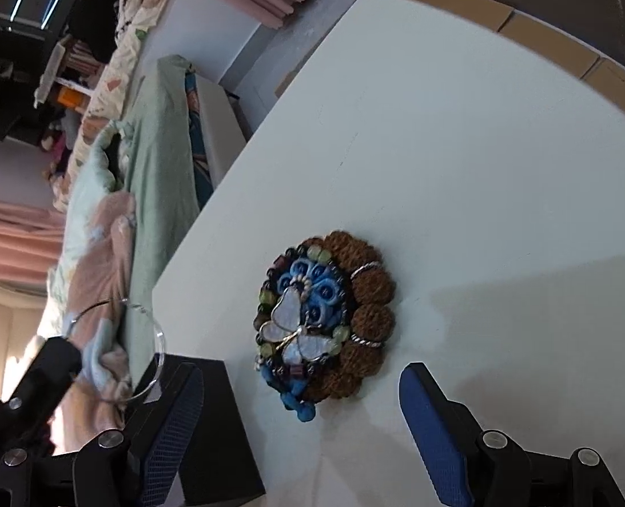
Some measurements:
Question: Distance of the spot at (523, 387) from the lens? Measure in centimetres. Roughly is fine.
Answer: roughly 11 centimetres

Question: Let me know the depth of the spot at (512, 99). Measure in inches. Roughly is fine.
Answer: roughly 5 inches

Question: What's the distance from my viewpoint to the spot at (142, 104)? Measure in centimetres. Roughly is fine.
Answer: roughly 106 centimetres

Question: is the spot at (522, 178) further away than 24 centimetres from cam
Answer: no

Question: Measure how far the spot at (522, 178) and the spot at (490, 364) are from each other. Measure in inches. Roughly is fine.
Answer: roughly 3 inches

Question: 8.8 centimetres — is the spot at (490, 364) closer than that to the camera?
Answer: no

